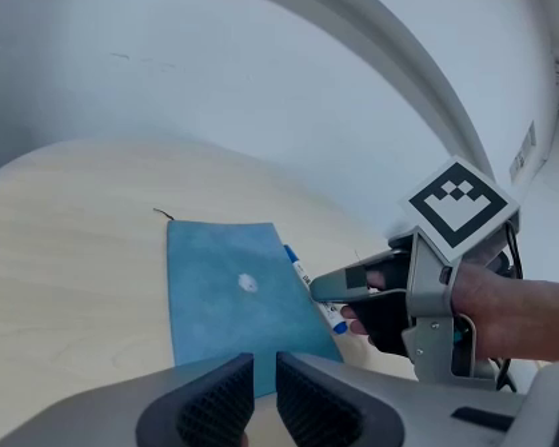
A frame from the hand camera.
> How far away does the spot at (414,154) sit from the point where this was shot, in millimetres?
1069
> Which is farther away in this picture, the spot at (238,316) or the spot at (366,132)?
spot at (366,132)
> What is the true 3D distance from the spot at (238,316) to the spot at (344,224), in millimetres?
476
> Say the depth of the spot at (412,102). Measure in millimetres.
895
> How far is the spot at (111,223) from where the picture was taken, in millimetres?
204
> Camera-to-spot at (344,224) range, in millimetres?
583
